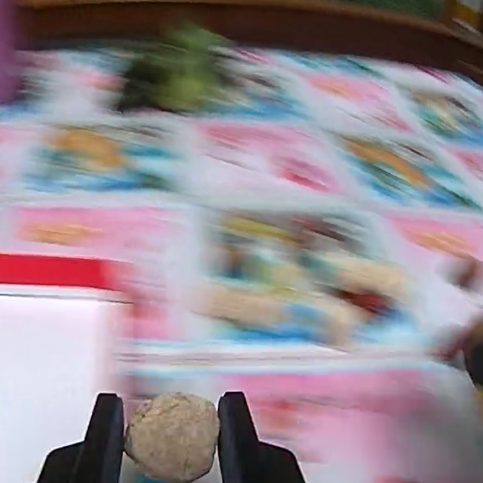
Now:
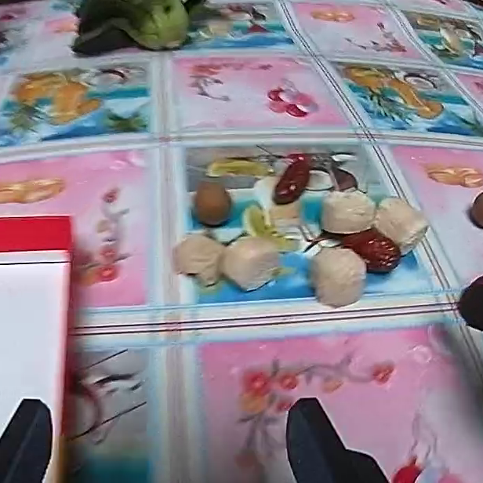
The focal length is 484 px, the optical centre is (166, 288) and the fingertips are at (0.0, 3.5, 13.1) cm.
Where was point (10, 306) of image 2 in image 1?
[53, 333]
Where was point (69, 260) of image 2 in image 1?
[109, 299]
